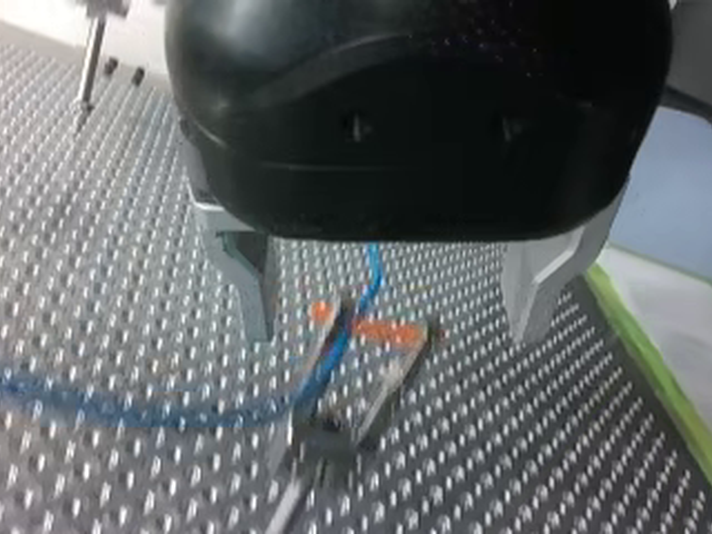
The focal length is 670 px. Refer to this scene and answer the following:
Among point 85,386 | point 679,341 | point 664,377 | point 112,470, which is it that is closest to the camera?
point 112,470

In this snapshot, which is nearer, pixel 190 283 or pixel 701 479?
pixel 190 283

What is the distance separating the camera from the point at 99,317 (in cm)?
39.8

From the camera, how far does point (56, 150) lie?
0.54 meters

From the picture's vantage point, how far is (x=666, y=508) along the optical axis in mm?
468

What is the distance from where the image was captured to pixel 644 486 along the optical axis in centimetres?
48.0

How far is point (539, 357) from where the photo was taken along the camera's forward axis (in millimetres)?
579

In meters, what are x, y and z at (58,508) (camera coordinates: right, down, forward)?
(-0.128, 0.104, 0.288)

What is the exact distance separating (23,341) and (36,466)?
84 millimetres

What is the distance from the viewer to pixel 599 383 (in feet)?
1.91

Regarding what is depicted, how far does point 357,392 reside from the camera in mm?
436

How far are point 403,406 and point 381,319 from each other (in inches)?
3.72

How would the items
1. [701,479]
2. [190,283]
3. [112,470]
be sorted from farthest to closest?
[701,479] > [190,283] > [112,470]

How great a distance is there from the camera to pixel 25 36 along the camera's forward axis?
28.12 inches

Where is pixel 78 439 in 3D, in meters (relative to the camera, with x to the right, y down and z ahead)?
(-0.133, 0.083, 0.321)

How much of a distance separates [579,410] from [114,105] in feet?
1.66

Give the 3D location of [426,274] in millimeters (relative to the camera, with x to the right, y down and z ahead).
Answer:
(65, 7, 627)

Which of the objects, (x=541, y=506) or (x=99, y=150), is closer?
(x=541, y=506)

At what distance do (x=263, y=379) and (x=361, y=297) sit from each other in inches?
5.92

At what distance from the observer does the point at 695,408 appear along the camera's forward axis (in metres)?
0.62

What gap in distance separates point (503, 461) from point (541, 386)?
11.3 cm

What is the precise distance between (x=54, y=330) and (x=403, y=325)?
0.852ft

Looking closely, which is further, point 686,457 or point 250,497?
point 686,457
